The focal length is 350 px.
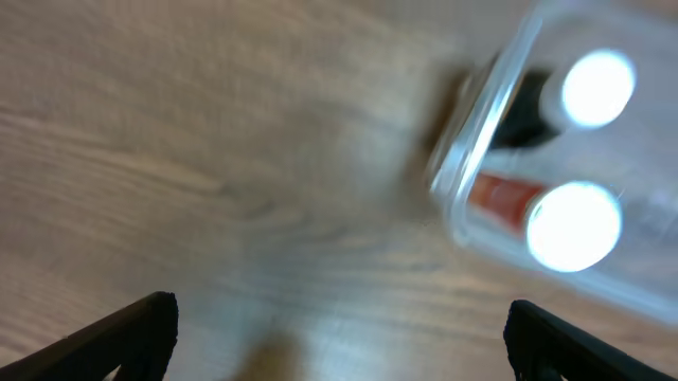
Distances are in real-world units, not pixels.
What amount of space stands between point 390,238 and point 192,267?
0.16 metres

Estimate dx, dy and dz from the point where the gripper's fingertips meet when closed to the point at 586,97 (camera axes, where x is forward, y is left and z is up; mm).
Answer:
(53, -108, 75)

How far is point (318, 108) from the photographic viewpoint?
10.35 inches

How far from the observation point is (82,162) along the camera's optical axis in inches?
10.62

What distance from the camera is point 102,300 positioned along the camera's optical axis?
0.28 m

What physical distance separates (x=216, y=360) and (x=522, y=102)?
297mm

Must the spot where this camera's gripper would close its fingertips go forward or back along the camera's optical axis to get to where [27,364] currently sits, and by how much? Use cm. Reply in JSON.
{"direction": "back", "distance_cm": 3.8}

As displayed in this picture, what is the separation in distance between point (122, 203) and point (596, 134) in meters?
0.38

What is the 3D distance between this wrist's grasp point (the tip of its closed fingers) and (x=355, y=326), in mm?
204

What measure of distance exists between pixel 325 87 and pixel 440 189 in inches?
4.67

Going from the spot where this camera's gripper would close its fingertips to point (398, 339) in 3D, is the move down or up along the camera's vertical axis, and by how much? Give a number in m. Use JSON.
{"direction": "down", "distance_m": 0.089}

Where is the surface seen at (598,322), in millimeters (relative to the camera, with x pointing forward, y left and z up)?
(281, -213, -108)

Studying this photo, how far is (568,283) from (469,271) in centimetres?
8.2

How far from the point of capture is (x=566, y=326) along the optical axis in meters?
0.07

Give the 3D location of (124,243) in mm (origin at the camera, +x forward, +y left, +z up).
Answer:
(277, 175, -43)

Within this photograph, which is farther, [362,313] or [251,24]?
[362,313]

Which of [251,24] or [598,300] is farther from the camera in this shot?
[598,300]

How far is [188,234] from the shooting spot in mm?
276

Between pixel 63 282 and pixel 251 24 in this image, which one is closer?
pixel 251 24

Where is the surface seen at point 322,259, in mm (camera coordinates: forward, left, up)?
(277, 14, -55)

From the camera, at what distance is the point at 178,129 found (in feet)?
0.87

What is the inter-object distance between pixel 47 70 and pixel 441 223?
1.075 feet

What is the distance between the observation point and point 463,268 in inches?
10.89

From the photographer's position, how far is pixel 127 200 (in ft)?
0.90

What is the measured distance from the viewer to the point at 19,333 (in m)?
0.29
